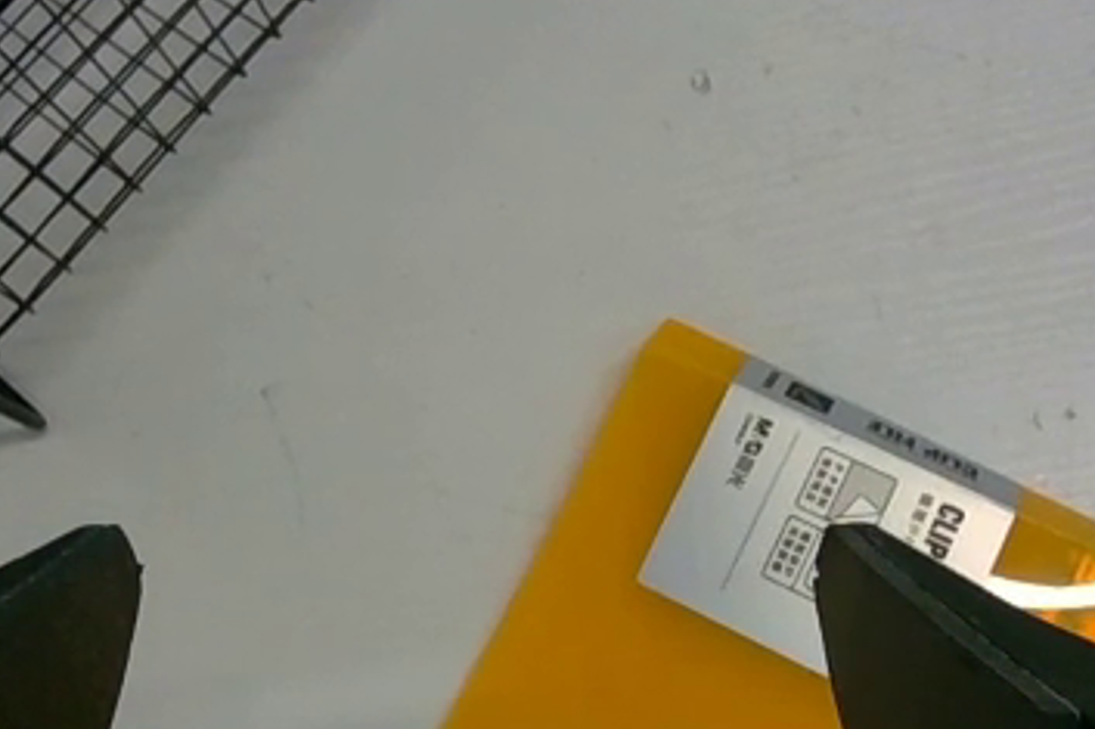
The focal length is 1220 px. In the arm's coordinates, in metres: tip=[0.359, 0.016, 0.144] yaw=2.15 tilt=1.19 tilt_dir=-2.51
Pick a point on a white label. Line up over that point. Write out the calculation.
White label: pixel (795, 460)
Going straight down, the gripper lands at: (578, 666)
Gap right in the image ~ 0.052 m
Gap up in the image ~ 0.045 m
Image right, in the arm's axes = (cos(yaw), sin(yaw)) = (cos(2.15), sin(2.15)) = (-0.547, 0.837)
Image up, in the arm's axes = (-sin(yaw), cos(yaw)) = (-0.837, -0.547)
Move = gap right * image right + gap up * image up = 0.052 * (-0.547, 0.837) + 0.045 * (-0.837, -0.547) = (-0.066, 0.019) m
Target = tip + move = (0.359, 0.016) + (-0.066, 0.019) = (0.293, 0.035) m
Distance to move = sqrt((-0.066)**2 + 0.019**2) = 0.069 m
Lined up before the move (within 0.02 m)? 0.069 >= 0.02, so no
